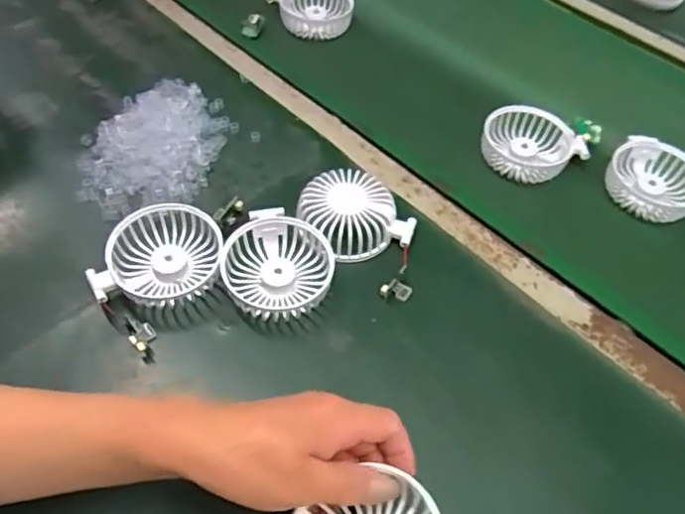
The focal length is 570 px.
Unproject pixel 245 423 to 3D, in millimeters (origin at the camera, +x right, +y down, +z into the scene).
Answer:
(-54, 92, 316)

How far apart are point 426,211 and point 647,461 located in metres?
0.274

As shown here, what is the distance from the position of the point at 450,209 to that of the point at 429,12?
40.8 cm

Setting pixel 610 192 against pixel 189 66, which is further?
pixel 189 66

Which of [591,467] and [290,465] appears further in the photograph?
[591,467]

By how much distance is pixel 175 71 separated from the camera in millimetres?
635

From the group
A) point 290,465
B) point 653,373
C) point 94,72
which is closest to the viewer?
point 290,465

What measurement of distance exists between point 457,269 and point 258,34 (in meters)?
0.407

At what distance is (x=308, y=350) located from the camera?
0.457m

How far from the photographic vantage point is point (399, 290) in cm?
48.6

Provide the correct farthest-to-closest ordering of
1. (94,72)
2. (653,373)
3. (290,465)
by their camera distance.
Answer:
(94,72) > (653,373) > (290,465)

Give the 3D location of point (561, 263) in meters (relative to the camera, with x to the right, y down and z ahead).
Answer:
(0.210, 0.006, 0.547)

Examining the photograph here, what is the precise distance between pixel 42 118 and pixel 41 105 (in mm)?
14

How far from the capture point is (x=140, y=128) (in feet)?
1.851

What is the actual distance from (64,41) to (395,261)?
491 mm

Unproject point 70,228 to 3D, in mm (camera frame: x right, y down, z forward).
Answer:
(-285, -30, 599)

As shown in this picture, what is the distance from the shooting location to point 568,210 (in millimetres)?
574

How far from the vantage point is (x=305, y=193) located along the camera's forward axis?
0.509 meters

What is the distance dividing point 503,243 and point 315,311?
19.3cm

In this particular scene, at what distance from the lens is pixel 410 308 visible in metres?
0.484

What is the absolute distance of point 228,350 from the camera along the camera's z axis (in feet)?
1.499

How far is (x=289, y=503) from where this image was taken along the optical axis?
30.9 cm
